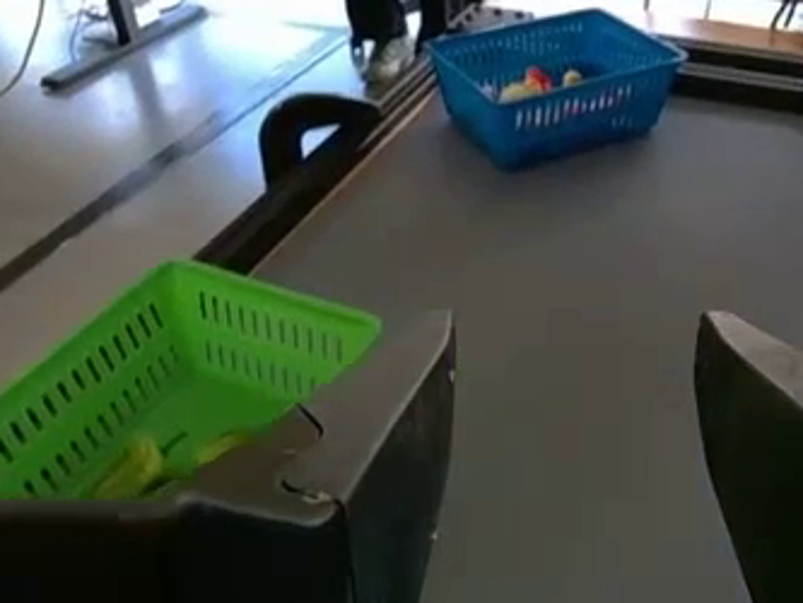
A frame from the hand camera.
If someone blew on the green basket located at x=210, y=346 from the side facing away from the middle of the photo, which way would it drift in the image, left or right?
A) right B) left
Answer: A)
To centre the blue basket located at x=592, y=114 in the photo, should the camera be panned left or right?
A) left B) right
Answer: B)
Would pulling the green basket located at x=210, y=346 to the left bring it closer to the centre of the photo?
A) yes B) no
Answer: B)
